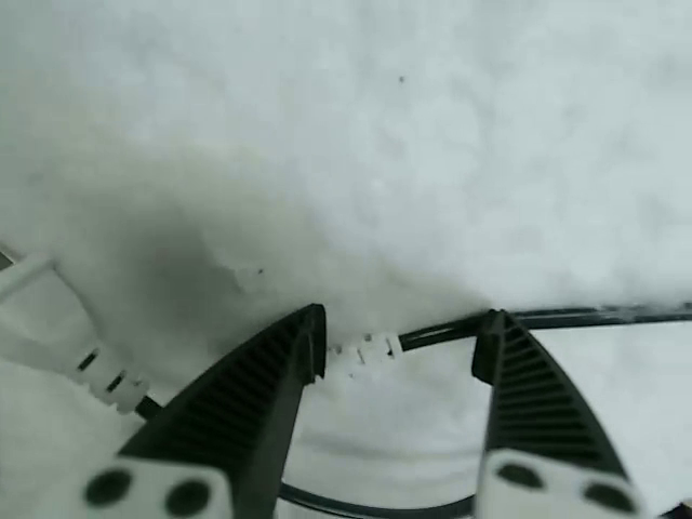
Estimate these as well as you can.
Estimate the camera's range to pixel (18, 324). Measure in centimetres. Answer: 11.3 centimetres.
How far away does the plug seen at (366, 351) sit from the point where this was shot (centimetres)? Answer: 13.6 centimetres.
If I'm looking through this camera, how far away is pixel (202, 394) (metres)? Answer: 0.097 metres.
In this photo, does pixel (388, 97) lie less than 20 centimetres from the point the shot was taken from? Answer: Yes.
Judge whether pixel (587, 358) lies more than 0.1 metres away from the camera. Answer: Yes.
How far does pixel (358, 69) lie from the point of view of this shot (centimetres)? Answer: 9.3 centimetres.
